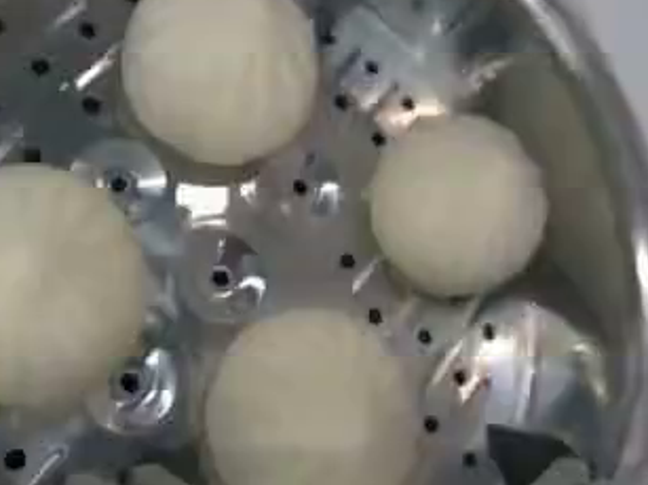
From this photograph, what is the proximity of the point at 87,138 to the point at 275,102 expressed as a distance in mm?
75

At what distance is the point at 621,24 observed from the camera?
0.569 meters

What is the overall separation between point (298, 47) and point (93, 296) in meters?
0.114

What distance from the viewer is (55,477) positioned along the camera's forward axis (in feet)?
0.740

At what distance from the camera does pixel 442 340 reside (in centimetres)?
28.7

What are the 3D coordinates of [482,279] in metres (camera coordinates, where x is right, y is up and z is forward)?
(0.063, -0.015, 0.274)

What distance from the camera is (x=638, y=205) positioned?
25.4 cm

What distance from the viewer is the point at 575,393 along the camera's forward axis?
0.882ft

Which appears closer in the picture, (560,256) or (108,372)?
(108,372)

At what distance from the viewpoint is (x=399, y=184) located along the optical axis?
27.3 centimetres

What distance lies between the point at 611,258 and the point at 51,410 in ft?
0.691

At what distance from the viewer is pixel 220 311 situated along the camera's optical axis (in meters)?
0.260

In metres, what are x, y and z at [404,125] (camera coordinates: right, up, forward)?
(0.035, 0.051, 0.305)

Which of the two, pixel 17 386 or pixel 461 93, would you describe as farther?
pixel 461 93

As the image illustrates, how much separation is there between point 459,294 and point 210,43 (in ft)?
0.450

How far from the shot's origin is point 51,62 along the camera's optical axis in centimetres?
26.5

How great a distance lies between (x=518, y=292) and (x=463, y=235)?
49 millimetres

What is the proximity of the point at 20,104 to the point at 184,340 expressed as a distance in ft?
0.350

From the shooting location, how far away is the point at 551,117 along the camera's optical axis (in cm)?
28.0

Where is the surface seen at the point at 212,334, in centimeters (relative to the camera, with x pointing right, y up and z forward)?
(-4.2, -3.5, 25.7)

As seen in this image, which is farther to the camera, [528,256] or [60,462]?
[528,256]
